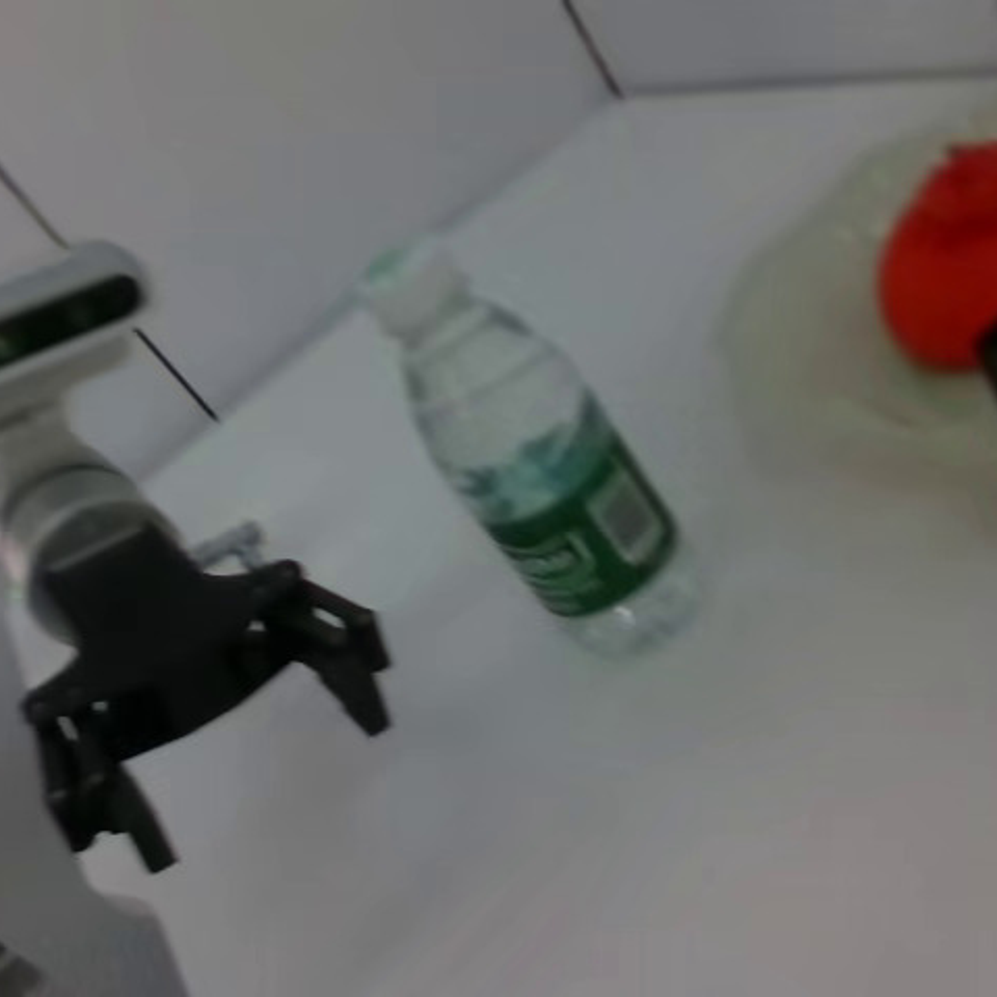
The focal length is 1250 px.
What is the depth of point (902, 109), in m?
0.696
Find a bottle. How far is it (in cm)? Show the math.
Position in the image: (539, 489)
Edge pixels: (454, 491), (596, 396)
Span in the image = √((596 − 454)² + (491 − 396)²) = 171 px
Physical span ≈ 6.0 cm
Depth = focal length × physical span / span in the image = 1250 × 6.0 / 171 = 43.9 cm
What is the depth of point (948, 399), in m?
0.484
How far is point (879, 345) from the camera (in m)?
0.515
